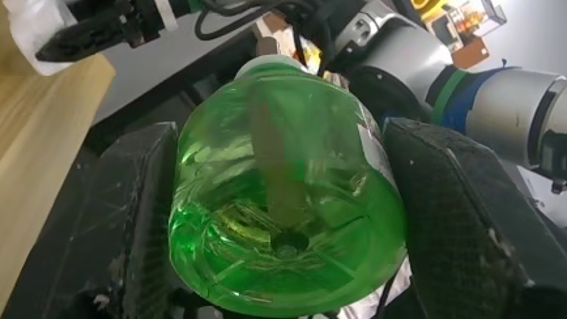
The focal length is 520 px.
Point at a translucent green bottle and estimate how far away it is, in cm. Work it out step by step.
Pixel: (286, 221)
Endpoints: (177, 186), (393, 186)
Size in pixels = 393 − 177 = 216 px
Physical size ≈ 3.6 cm
Depth = focal length × physical size ÷ size in pixels = 520 × 3.6 ÷ 216 = 8.7 cm
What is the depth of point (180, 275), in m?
0.10
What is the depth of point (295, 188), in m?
0.08
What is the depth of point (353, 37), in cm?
41.1
